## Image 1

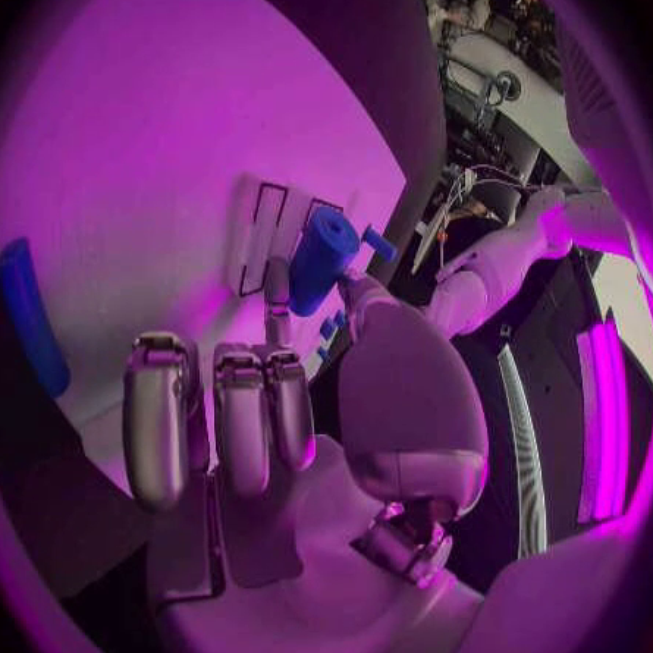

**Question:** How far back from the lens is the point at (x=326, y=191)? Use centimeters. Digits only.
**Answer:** 14.0

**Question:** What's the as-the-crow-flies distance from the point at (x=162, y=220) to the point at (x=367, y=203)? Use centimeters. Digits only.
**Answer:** 20.0

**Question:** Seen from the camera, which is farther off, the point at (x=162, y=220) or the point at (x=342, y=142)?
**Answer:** point at (x=342, y=142)

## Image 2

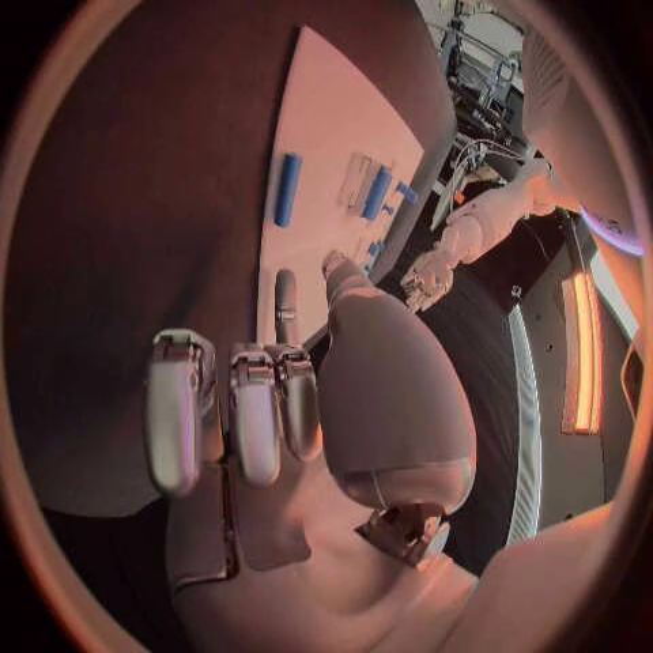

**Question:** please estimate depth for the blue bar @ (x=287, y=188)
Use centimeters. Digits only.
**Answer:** 12.6

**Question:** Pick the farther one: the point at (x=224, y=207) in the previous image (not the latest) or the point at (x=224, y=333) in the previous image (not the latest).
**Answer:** point at (x=224, y=333) in the previous image (not the latest)

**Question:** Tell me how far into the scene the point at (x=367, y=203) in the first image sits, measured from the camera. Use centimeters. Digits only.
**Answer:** 20.5

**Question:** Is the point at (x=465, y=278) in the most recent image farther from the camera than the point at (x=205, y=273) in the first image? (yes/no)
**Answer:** yes

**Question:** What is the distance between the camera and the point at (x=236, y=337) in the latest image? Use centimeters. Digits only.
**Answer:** 21.2

